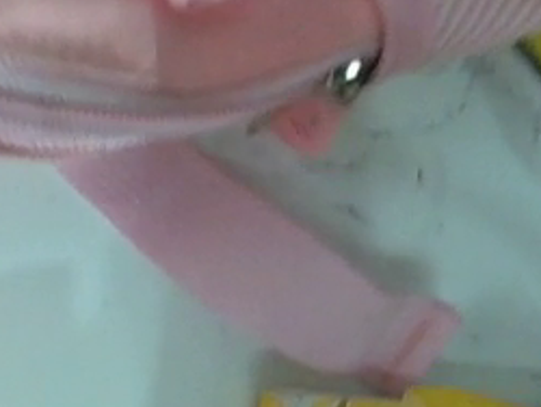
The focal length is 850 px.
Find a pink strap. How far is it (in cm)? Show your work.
Pixel: (221, 243)
Edges: (218, 313), (281, 212)
Apparent size = √((281 - 218)² + (313 - 212)²) = 119 px
Real size ≈ 2.7 cm
Depth = focal length × real size / apparent size = 850 × 2.7 / 119 = 19.3 cm
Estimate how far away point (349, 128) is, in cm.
20.7
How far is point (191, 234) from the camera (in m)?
0.183
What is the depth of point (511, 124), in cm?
23.5
